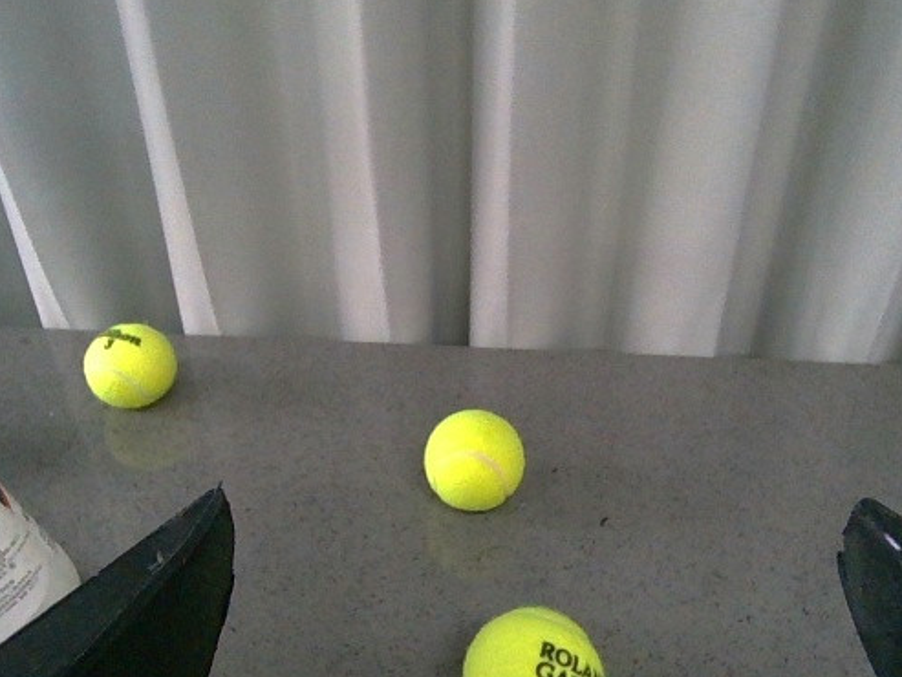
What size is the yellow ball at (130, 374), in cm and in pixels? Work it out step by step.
True size ≈ 6.5 cm
Edge pixels: (130, 324), (130, 407)
Apparent size = 407 - 324 = 83 px
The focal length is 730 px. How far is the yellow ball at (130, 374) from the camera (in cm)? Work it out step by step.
Depth = focal length × true size / apparent size = 730 × 6.5 / 83 = 57.2 cm
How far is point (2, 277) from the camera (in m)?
0.710
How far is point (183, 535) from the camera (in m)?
0.086
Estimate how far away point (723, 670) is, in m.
0.392
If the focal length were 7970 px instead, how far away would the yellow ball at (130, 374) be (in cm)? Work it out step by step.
Depth = focal length × true size / apparent size = 7970 × 6.5 / 83 = 624.2 cm
